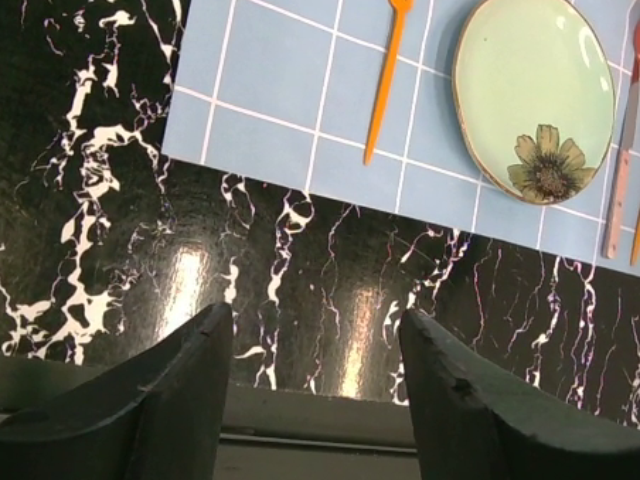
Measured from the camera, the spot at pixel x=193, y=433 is 106 millimetres away.
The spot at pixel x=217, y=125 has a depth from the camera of 394 millimetres.
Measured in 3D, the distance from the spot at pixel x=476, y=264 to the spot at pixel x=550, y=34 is 229 millimetres.
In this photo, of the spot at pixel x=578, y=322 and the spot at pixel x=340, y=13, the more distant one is the spot at pixel x=578, y=322.
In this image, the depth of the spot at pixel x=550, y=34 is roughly 517 millimetres.
